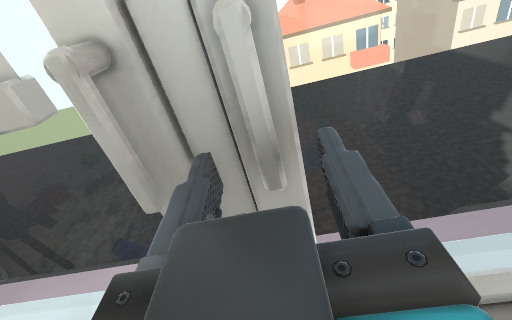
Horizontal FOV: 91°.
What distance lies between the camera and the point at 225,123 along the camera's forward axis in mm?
201

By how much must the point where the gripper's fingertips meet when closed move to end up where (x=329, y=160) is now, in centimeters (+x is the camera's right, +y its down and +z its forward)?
(2.8, 0.1, -3.9)

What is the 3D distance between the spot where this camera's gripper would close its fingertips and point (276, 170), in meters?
0.014

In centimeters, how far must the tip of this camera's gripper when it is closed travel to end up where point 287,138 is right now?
4.6

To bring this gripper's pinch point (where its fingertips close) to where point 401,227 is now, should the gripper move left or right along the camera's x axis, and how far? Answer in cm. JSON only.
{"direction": "right", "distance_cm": 3.9}

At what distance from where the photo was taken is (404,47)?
22390 mm

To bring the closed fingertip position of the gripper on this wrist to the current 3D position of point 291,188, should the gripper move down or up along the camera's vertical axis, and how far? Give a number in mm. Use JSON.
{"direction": "down", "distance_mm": 26}

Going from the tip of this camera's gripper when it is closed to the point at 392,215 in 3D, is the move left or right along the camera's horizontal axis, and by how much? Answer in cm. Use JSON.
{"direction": "right", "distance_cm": 3.9}

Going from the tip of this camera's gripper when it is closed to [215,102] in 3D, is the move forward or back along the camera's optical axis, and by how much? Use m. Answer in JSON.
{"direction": "forward", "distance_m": 0.033}

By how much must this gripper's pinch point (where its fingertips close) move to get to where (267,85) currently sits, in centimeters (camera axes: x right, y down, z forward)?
(0.1, -5.1, 1.6)

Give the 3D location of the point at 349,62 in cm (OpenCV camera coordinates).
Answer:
(607.1, -633.0, 1633.1)

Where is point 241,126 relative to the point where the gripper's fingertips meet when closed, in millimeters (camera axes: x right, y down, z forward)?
(-18, -25, 33)

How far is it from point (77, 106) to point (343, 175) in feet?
0.485

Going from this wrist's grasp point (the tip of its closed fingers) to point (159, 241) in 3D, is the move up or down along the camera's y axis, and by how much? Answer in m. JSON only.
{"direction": "down", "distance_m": 0.033}

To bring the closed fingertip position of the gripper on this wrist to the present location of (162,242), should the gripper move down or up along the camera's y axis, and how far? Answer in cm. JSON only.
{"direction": "down", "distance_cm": 3.3}

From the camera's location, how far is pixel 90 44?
15.1 centimetres

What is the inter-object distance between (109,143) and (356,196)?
0.474 ft

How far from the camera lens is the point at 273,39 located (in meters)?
0.158

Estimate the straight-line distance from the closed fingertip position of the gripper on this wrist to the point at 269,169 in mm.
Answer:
11

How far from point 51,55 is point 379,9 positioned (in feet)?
59.496
